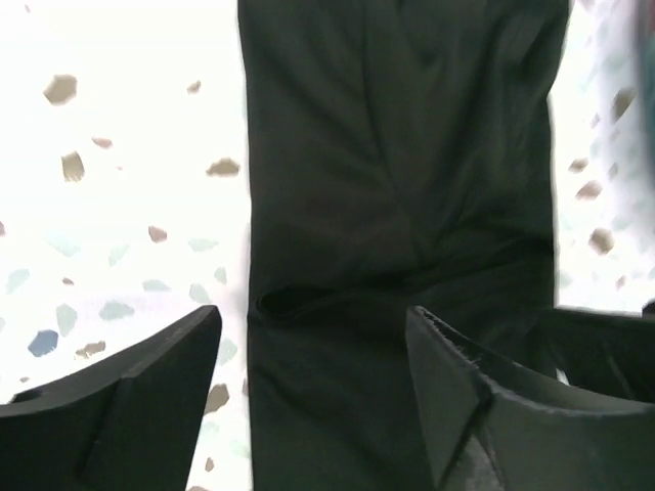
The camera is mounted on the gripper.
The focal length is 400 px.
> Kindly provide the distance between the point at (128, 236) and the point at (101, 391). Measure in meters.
0.163
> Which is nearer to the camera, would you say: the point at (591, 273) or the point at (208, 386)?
point at (208, 386)
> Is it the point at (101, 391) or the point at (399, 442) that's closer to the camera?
point at (101, 391)
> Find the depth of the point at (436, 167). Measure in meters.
0.246
